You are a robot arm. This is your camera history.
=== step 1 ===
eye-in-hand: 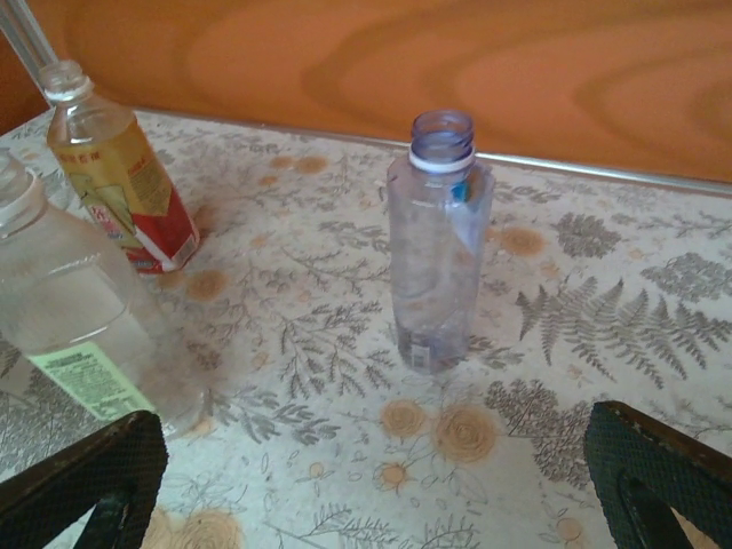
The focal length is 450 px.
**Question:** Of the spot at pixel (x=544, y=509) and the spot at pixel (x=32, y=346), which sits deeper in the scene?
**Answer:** The spot at pixel (x=544, y=509).

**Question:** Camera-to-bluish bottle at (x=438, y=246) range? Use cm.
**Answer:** 22.9cm.

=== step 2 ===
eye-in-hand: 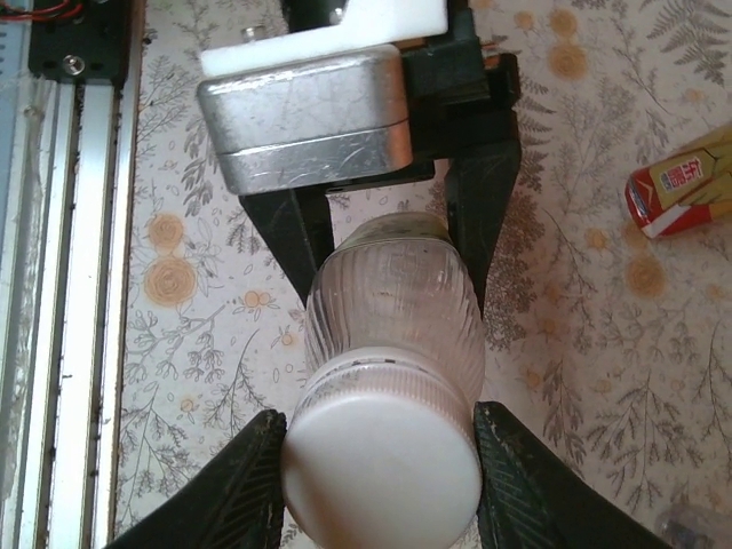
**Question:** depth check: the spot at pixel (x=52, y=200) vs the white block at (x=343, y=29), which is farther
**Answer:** The spot at pixel (x=52, y=200).

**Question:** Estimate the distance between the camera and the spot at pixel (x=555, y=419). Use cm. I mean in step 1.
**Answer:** 29.0cm.

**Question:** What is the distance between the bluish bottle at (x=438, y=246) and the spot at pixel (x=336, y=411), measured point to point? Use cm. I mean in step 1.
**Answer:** 14.7cm.

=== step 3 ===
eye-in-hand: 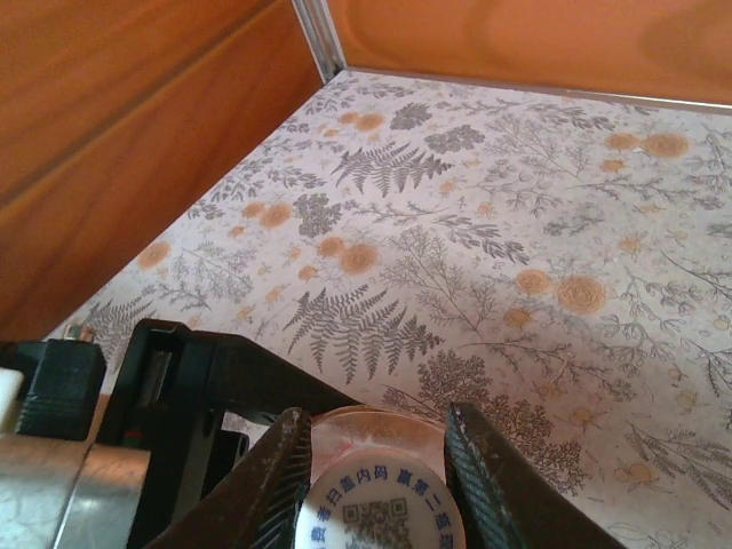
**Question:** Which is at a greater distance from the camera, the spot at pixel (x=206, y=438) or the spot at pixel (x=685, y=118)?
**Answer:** The spot at pixel (x=685, y=118).

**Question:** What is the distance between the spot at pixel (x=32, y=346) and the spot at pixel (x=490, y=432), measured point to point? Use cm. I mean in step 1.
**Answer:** 26.2cm.

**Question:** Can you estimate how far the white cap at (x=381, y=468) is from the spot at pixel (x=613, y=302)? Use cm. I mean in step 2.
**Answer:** 36.8cm.

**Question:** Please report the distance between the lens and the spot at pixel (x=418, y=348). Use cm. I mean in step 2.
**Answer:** 10.5cm.

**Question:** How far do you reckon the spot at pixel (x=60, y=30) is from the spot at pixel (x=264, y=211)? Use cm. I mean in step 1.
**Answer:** 54.0cm.

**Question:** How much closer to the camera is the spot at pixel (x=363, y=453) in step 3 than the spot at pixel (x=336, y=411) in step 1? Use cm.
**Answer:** 24.0cm.

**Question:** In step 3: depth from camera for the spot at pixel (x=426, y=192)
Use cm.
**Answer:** 50.2cm.

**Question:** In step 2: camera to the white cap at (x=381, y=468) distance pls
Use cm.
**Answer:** 8.6cm.

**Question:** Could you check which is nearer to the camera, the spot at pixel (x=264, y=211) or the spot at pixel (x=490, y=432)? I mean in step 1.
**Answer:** The spot at pixel (x=490, y=432).

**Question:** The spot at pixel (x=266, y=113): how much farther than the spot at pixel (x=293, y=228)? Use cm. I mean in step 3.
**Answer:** 21.8cm.

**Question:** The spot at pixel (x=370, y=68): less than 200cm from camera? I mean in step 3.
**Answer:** Yes.

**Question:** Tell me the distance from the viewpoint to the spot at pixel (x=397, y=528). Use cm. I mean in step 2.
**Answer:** 9.0cm.

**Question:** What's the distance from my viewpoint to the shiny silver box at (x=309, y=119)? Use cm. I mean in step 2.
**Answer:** 8.6cm.

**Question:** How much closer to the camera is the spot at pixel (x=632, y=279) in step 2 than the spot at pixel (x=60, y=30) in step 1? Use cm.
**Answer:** 30.2cm.

